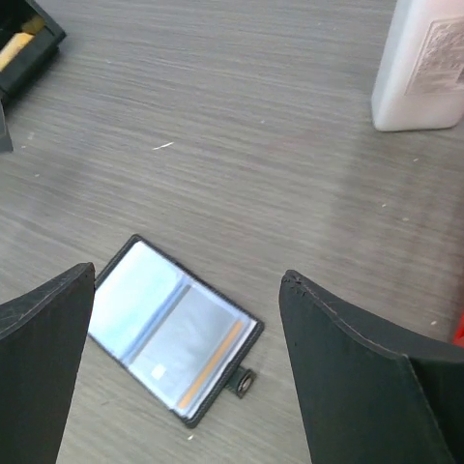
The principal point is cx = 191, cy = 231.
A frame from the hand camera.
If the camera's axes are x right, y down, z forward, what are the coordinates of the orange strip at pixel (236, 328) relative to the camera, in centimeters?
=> (3.7, 8.1, 31.7)
